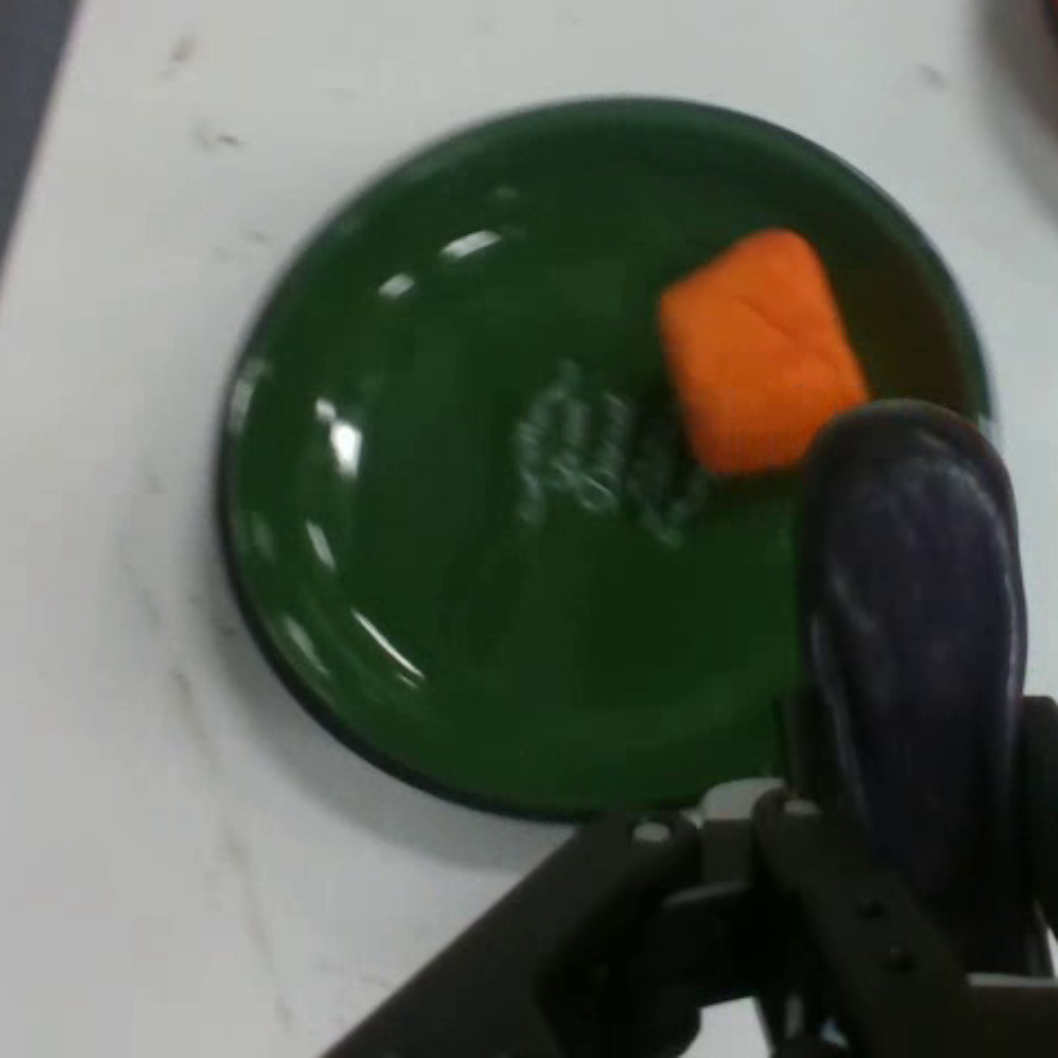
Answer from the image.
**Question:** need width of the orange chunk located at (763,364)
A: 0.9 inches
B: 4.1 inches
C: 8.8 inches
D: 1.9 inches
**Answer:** D

